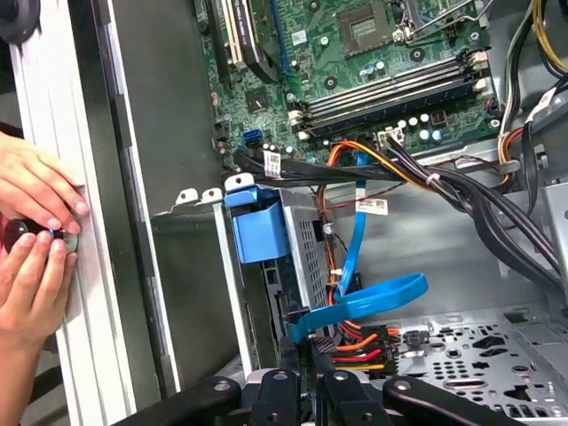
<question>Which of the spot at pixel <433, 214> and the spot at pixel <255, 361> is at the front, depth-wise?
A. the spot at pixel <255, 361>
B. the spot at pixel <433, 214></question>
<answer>A</answer>
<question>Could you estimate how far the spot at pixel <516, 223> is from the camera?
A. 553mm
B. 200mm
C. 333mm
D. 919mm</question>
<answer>B</answer>
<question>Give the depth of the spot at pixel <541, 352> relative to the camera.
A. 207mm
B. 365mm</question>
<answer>A</answer>
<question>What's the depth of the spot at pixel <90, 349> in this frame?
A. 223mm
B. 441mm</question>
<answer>B</answer>
